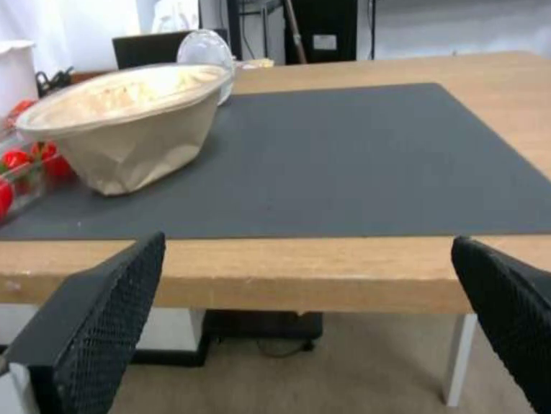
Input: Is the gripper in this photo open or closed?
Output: Open
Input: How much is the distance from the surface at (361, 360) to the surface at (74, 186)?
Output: About 99.0 centimetres.
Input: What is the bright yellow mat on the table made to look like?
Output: The mat on the table isn't bright yellow; it's dark grey.
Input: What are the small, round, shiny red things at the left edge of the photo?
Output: Tomatoes
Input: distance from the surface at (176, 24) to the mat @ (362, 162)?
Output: About 57.2 centimetres.
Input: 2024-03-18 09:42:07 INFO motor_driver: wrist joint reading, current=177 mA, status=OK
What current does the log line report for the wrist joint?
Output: 177 mA
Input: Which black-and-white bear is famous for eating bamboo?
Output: The giant panda is the black-and-white bear famous for eating bamboo.
